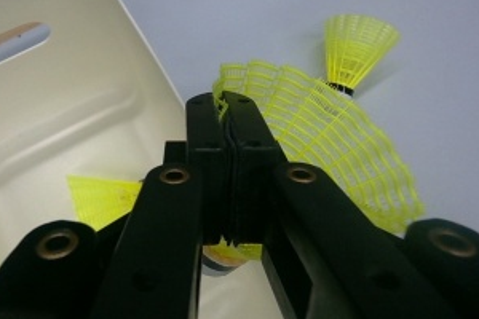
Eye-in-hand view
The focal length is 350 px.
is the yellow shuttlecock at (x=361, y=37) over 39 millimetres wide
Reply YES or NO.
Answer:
YES
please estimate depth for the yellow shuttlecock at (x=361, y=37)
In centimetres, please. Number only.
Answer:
29
